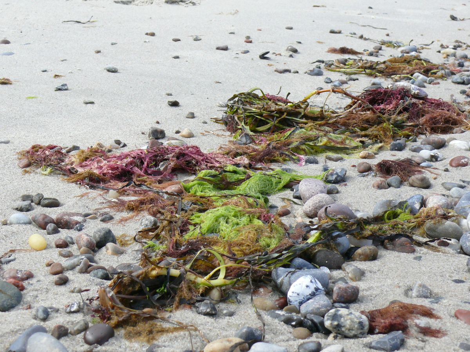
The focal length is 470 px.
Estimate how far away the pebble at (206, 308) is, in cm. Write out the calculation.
Opposite edges: (195, 308), (216, 308)
True span: about 8.9 cm
Span in the image = 216 - 195 = 21 px
Depth = focal length * true span / span in the image = 470 * 8.9 / 21 = 199.2 cm
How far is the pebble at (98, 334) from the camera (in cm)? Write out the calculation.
Opposite edges: (83, 334), (114, 334)
True span: about 11.8 cm
Span in the image = 114 - 83 = 31 px
Depth = focal length * true span / span in the image = 470 * 11.8 / 31 = 178.9 cm
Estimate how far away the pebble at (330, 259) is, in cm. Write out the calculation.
Opposite edges: (313, 253), (344, 263)
True span: about 16.3 cm
Span in the image = sqrt((344 - 313)^2 + (263 - 253)^2) = 33 px
Depth = focal length * true span / span in the image = 470 * 16.3 / 33 = 232.2 cm
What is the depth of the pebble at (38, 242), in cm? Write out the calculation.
Opposite edges: (28, 242), (47, 242)
True span: about 10.1 cm
Span in the image = 47 - 28 = 19 px
Depth = focal length * true span / span in the image = 470 * 10.1 / 19 = 249.8 cm
